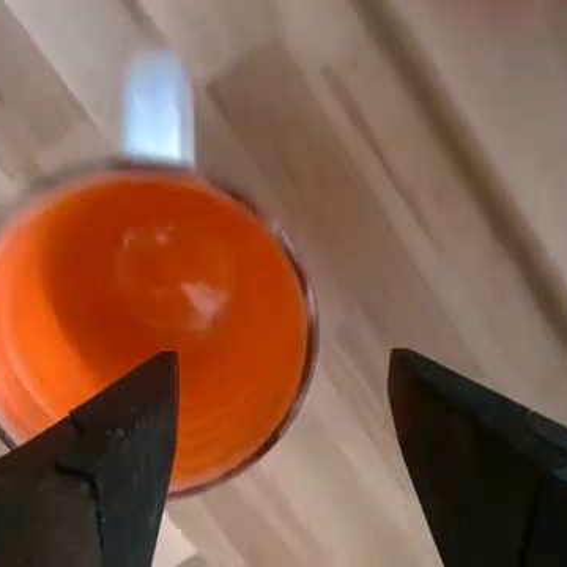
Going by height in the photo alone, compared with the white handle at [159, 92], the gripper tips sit lower.
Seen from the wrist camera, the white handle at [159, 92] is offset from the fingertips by 4.5 cm left.
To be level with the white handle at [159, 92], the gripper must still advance 13.2 cm.
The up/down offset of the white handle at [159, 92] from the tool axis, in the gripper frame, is 5.6 cm up.
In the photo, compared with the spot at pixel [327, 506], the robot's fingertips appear higher.
